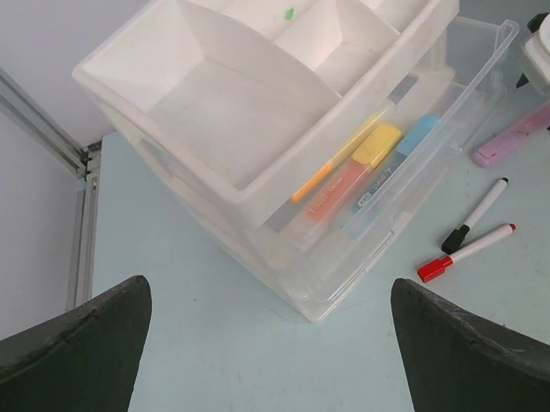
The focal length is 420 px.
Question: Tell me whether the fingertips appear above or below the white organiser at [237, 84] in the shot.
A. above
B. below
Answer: B.

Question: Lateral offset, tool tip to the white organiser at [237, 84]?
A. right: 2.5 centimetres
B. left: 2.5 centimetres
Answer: B.

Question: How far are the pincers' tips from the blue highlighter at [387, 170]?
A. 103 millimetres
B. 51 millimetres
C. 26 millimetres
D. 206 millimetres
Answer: D.

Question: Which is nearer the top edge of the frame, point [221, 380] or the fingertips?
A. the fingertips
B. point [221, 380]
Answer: A.

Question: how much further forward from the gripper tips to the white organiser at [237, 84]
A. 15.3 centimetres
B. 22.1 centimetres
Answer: B.

